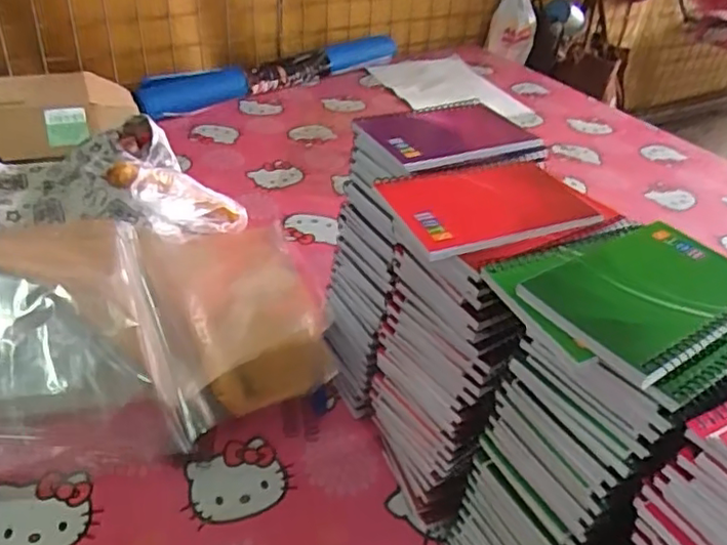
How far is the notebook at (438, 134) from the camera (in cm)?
51.7
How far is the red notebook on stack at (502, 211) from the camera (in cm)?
42.9
